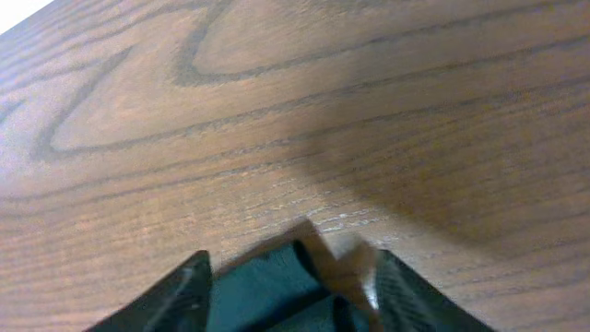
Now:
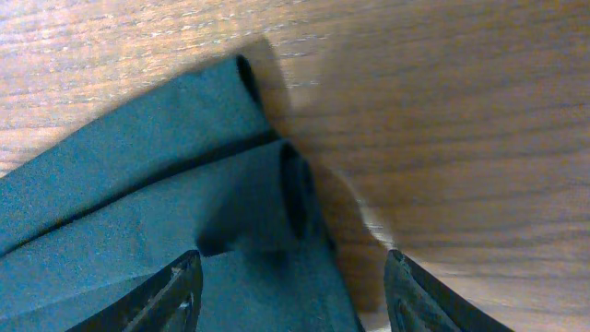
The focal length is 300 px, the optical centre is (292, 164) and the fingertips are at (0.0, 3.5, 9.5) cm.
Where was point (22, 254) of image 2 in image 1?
out of view
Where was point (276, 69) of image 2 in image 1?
[321, 241]
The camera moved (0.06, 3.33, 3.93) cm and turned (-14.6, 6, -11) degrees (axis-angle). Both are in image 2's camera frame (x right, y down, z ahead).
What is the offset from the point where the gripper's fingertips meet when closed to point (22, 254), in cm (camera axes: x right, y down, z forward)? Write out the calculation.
In image 1: out of view, so can't triangulate
Depth ≈ 14.4 cm
Right of the camera = (x - centre x) × depth / focal length = (22 - 292) × 14.4 / 300 = -13.0 cm
Down from the camera = (y - centre y) × depth / focal length = (254 - 164) × 14.4 / 300 = 4.3 cm
From the fingertips = (right, down, depth) - fingertips = (-13.0, 4.3, 14.4) - (0.0, 3.5, 9.5) = (-13.0, 0.8, 4.9) cm
Is that point where the fingertips would close? no
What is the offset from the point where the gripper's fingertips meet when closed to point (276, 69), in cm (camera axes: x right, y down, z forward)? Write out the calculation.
In image 1: (321, 241)
Lens distortion: small
Corrected for the turn = (321, 241) rotated by (14.6, -6, 11) degrees = (282, 164)
Disparity in y = 164 - 69 = 95 px
Pixels from centre = 164 - 164 = 0 px
Depth = (focal length × move down - pixels from centre × move ahead) / disparity = (300 × 3.33 - 0 × 3.93) / 95 = (999 - 0) / 95 = 999 / 95 = 10.5 cm
Right of the camera = (x - centre x) × depth / focal length = (276 - 292) × 10.5 / 300 = -0.6 cm
Down from the camera = (y - centre y) × depth / focal length = (69 - 164) × 10.5 / 300 = -3.3 cm
From the fingertips = (right, down, depth) - fingertips = (-0.6, -3.3, 10.5) - (0.0, 3.5, 9.5) = (-0.6, -6.8, 1.0) cm
Is that point where the fingertips would close? no
